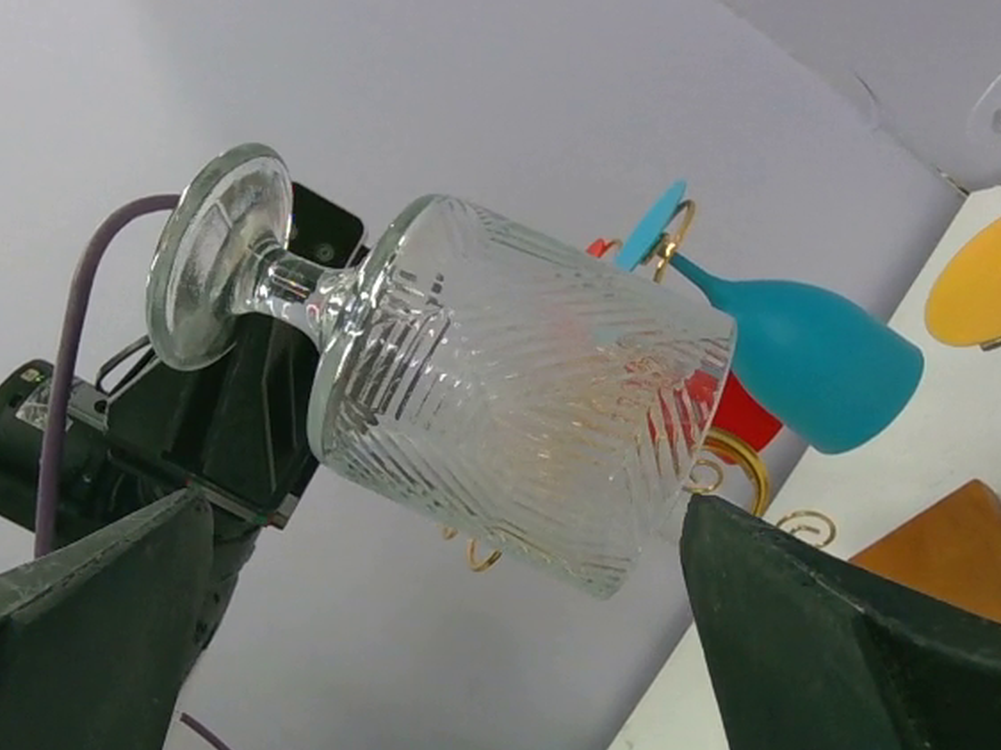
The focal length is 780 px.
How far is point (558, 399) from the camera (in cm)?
15.0
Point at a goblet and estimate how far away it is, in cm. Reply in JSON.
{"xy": [506, 412], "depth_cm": 15.0}
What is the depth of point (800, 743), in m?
0.10
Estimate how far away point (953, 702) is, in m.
0.07
